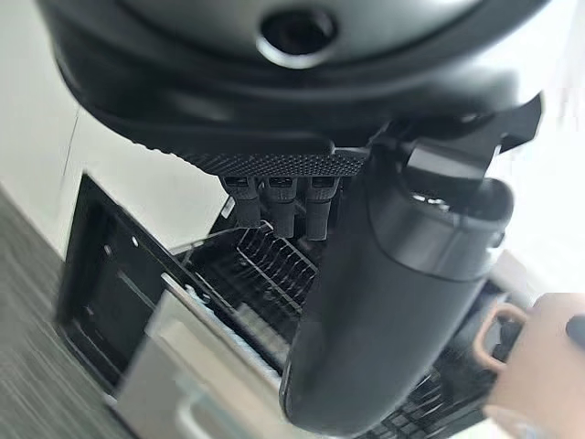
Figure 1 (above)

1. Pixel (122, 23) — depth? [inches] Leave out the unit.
1.5
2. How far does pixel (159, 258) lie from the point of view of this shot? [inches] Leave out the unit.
10.6
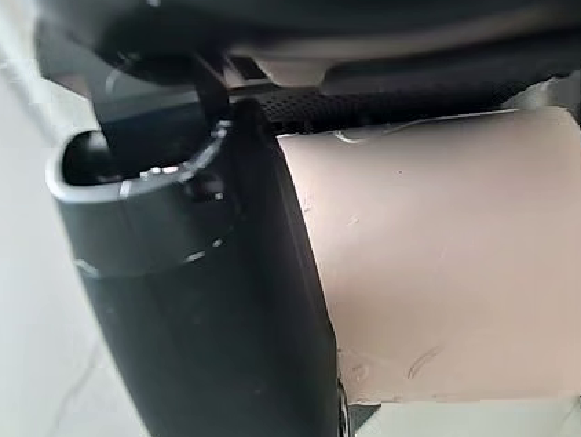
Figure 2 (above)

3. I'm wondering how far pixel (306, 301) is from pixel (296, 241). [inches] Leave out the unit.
0.4
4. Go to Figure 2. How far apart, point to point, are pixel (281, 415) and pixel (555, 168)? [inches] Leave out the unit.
2.9
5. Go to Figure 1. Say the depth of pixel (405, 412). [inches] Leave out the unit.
19.2
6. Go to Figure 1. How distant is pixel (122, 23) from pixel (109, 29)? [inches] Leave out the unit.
0.1
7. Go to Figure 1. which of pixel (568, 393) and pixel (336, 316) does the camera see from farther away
pixel (568, 393)
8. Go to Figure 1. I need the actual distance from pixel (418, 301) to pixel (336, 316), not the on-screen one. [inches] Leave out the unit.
0.9
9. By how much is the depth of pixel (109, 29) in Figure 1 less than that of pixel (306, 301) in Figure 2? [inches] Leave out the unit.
1.0
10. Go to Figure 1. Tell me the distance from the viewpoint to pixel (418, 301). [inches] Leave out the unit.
2.5
